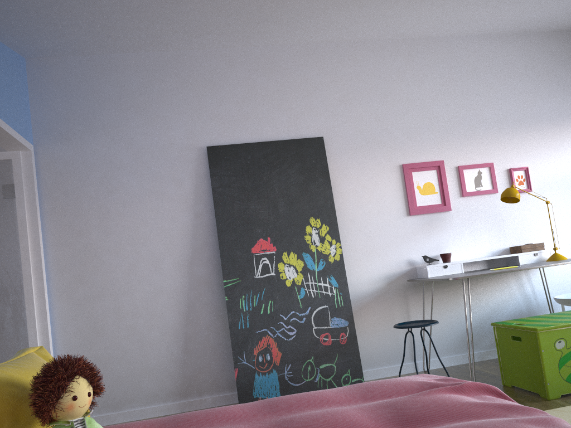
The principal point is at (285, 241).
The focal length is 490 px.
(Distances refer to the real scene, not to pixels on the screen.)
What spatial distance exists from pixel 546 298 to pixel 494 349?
61 centimetres

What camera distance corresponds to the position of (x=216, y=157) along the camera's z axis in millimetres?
3904

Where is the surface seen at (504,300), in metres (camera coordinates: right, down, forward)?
(1.87, 0.51, 4.22)

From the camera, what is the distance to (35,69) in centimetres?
379

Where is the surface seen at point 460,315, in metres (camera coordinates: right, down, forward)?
(1.47, 0.62, 4.14)

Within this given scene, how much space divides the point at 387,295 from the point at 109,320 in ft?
7.21

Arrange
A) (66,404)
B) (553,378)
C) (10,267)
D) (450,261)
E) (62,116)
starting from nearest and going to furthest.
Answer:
(66,404), (553,378), (10,267), (62,116), (450,261)

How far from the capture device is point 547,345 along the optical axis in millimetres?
2876

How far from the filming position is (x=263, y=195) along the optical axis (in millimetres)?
3901

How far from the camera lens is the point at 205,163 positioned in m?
3.93

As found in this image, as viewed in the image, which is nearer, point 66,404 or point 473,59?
point 66,404

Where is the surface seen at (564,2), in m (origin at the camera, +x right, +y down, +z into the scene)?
(2.04, -1.75, 3.62)

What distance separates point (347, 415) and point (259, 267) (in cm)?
237

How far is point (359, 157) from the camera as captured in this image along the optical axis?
13.6 feet

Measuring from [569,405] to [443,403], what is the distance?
5.67 ft

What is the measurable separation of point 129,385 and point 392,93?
3.19m

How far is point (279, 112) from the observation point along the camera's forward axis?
406 cm

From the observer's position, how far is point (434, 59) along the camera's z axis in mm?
4332

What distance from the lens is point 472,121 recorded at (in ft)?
14.2

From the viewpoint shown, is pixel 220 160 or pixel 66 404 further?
pixel 220 160

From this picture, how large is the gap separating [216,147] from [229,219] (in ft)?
1.95

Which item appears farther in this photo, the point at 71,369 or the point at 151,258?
the point at 151,258

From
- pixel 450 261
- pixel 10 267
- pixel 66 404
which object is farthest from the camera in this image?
pixel 450 261
